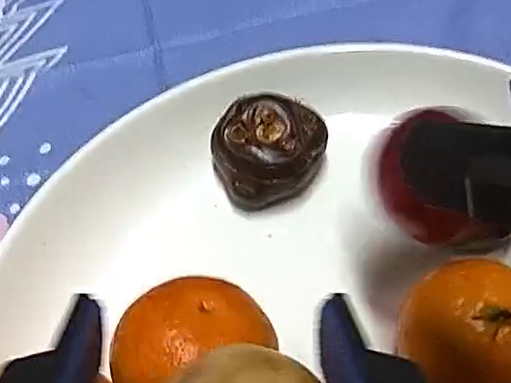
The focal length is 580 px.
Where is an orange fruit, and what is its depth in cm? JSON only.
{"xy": [193, 314], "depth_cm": 14.6}
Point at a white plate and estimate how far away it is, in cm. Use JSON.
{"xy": [151, 165], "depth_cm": 21.6}
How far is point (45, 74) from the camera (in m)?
0.306
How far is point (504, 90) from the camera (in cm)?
20.5
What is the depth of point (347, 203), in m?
0.210
